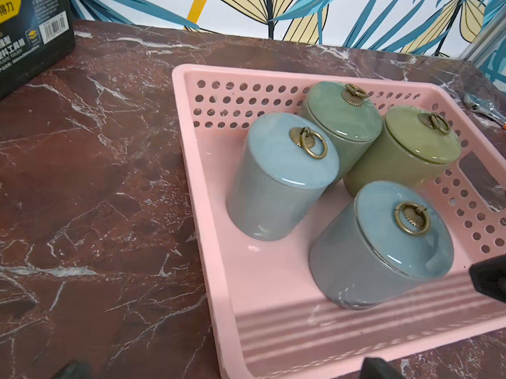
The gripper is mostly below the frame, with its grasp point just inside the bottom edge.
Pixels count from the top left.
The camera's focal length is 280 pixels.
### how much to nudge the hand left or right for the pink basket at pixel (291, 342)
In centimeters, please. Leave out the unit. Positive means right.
5.6

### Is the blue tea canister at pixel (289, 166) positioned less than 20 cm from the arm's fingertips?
yep

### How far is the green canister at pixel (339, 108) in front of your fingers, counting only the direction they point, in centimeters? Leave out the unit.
21.7

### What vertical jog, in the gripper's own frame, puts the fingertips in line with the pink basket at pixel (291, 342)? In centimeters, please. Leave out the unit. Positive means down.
11.2

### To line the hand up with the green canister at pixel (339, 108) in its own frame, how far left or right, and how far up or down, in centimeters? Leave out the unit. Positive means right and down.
[10.8, -4.7]

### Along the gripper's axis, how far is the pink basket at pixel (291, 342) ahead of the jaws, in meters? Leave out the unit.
0.103

